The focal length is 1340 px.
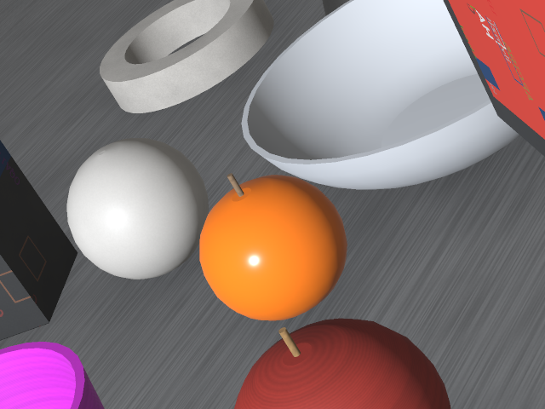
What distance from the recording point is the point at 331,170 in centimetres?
55.6

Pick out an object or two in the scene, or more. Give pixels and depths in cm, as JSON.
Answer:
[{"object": "bowl", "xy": [375, 100], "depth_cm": 66.5}, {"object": "ball", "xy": [137, 208], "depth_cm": 60.1}]

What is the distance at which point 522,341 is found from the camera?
0.474m

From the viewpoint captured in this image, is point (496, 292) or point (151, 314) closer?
point (496, 292)

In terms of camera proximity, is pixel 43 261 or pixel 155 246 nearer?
pixel 155 246

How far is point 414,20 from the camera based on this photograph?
26.68 inches

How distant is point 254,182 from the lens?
1.792ft

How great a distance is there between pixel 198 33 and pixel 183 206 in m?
0.301

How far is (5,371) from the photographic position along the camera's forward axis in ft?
1.438

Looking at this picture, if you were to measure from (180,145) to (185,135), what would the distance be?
1.1 centimetres

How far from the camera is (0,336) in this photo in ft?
2.184

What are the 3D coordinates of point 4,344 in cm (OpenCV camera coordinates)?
(-13.2, 6.9, 66.3)

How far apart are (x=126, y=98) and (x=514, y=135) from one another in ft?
1.094

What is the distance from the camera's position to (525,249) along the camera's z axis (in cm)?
51.8

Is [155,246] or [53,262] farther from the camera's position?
[53,262]

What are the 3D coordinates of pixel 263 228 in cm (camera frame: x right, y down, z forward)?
(-0.4, 0.9, 52.5)

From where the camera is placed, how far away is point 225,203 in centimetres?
54.3

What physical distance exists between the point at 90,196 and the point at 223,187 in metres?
0.100
